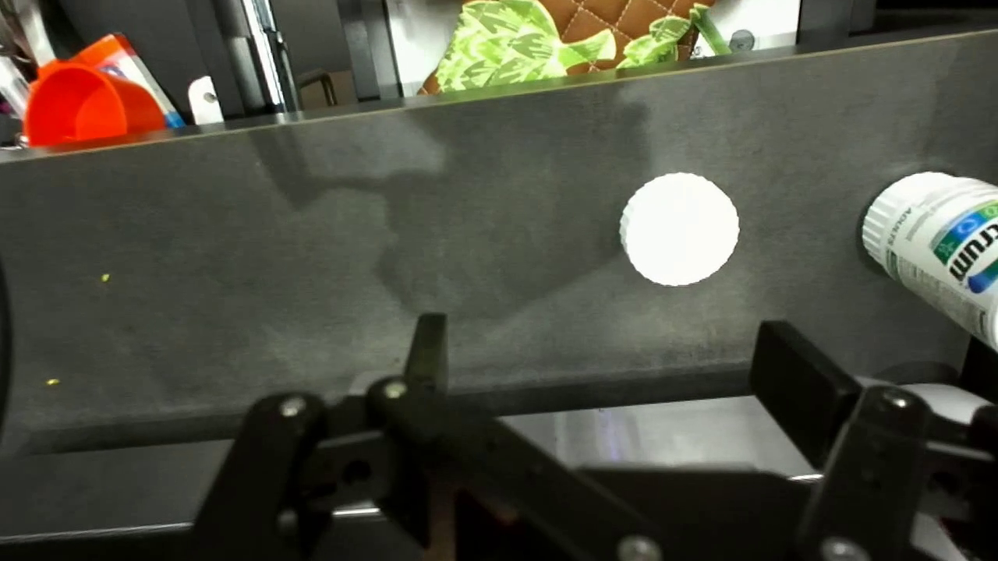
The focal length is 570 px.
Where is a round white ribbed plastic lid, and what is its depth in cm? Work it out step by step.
Position in the image: (681, 215)
Endpoints: (627, 254), (731, 202)
Apparent size = √((731 - 627)² + (254 - 202)²) = 116 px
Actual size ≈ 5.3 cm
Distance = focal length × actual size / apparent size = 570 × 5.3 / 116 = 26.0 cm
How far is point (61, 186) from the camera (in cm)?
27.5
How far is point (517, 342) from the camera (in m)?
0.308
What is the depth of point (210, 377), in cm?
32.0
